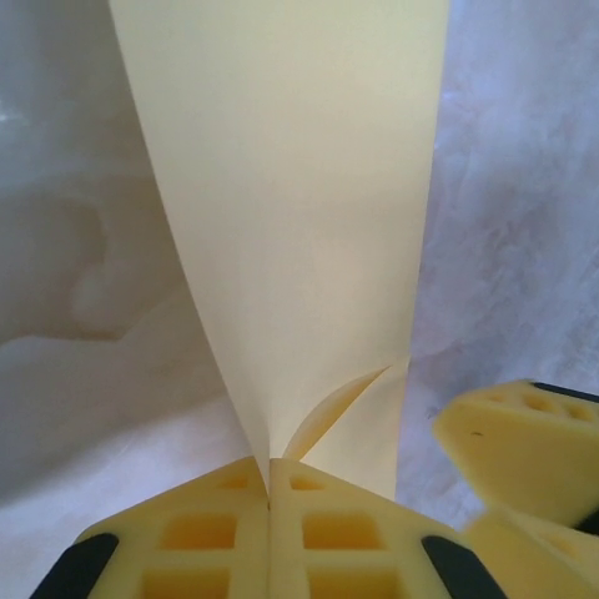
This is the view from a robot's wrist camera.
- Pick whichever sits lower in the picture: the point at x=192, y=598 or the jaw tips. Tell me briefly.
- The point at x=192, y=598 is lower in the picture.
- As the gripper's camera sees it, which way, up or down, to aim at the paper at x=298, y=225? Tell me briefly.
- Should be up.
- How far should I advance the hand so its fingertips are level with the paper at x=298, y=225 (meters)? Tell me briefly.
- About 0.034m along the axis.
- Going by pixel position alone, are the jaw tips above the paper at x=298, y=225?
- No.
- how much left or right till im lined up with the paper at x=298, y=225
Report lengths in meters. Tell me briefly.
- 0.006m to the right, roughly.
